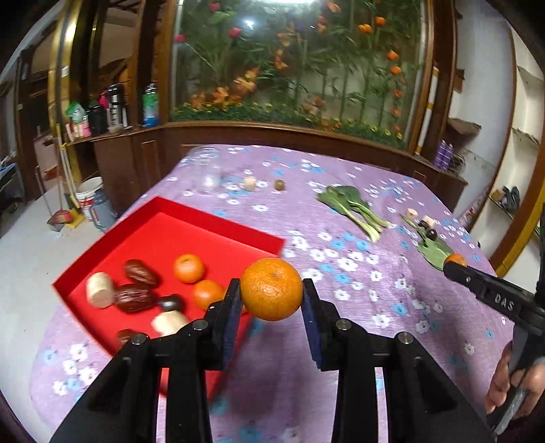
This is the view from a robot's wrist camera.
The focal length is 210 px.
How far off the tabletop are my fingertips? 10.7 centimetres
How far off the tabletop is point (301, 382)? 0.0 centimetres
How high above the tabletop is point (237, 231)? 2.3 centimetres
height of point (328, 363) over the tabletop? 13.7 centimetres
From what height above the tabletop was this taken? 21.5 centimetres
